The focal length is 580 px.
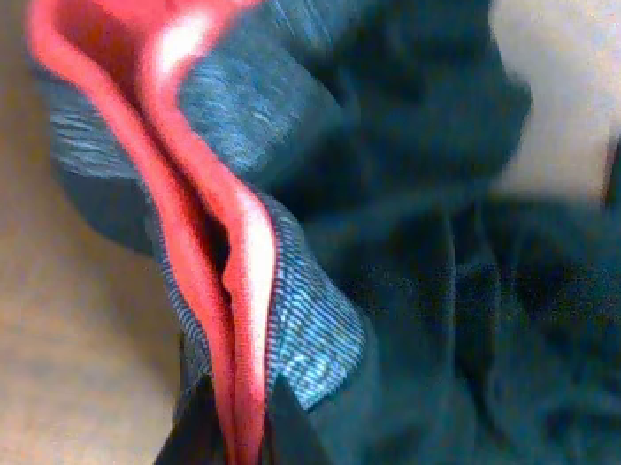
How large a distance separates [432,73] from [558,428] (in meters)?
0.194

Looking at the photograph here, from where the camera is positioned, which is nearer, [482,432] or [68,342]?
[68,342]

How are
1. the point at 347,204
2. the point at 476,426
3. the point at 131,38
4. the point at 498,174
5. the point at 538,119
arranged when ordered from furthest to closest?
the point at 538,119, the point at 498,174, the point at 476,426, the point at 347,204, the point at 131,38

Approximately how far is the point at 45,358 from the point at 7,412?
1.9 cm

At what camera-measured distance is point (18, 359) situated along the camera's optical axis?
0.178 metres

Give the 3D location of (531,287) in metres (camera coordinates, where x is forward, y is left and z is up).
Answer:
(0.314, -0.114, -0.028)

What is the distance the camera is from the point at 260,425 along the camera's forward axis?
0.081m

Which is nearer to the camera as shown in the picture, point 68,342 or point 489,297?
point 68,342

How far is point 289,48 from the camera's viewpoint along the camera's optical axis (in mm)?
233

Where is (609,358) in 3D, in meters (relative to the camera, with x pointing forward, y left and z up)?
(0.345, -0.167, -0.070)

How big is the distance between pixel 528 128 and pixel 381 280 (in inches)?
6.24

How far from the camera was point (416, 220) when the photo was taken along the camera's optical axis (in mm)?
275

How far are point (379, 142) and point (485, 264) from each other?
0.285 ft

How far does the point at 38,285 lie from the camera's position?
183 mm

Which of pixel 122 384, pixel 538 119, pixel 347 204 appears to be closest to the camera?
pixel 122 384

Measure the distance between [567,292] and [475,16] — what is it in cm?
15.7

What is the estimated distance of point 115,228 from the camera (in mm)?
194

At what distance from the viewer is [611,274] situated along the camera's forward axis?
35.0 centimetres

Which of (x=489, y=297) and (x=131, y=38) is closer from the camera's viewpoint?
(x=131, y=38)

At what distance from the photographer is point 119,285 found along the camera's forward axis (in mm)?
199

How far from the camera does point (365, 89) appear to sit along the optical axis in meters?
0.264

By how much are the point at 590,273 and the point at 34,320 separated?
0.954ft

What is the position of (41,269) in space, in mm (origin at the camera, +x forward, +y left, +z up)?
(184, 90, -13)
